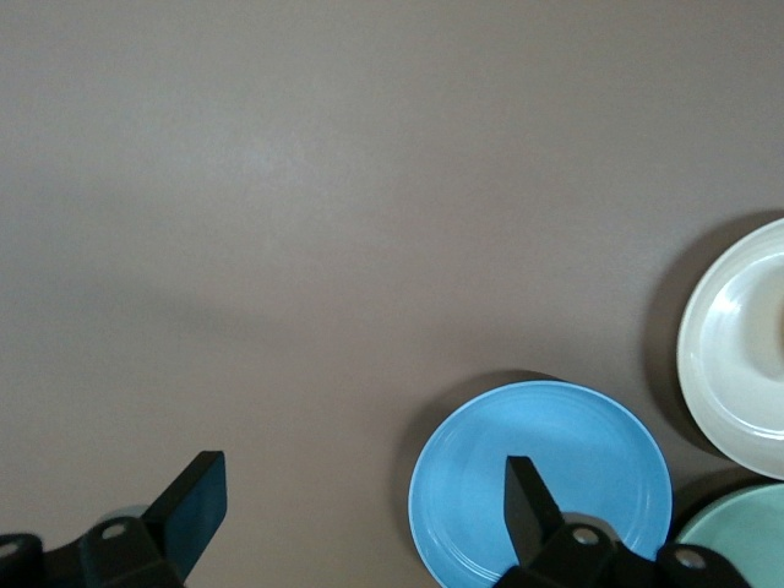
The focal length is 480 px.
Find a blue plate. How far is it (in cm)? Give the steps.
Location: (600, 462)
Endpoints: (409, 501), (662, 457)
Size in the image = sqrt((662 - 409)^2 + (501 - 457)^2) = 257 px
Real size ≈ 19.2 cm
Distance = focal length * real size / size in the image = 480 * 19.2 / 257 = 35.9 cm
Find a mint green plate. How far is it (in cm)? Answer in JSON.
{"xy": [741, 526], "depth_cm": 36.9}
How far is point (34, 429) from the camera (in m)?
0.398
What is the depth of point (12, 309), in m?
0.388
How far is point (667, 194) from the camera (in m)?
0.354
